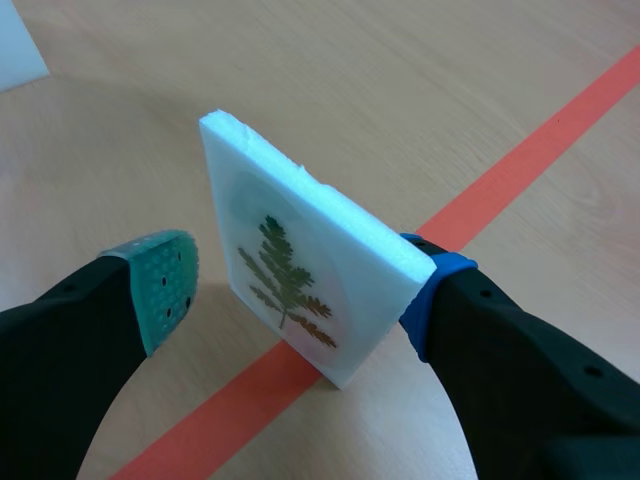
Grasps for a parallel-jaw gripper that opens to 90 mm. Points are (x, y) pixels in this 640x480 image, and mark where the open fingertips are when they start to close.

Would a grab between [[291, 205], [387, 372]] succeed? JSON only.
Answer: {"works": false, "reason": "finger_hits_object"}

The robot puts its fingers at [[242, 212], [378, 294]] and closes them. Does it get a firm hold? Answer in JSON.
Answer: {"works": false, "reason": "too_narrow"}

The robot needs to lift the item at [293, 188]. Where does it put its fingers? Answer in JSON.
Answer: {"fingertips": [[169, 185], [458, 329]]}

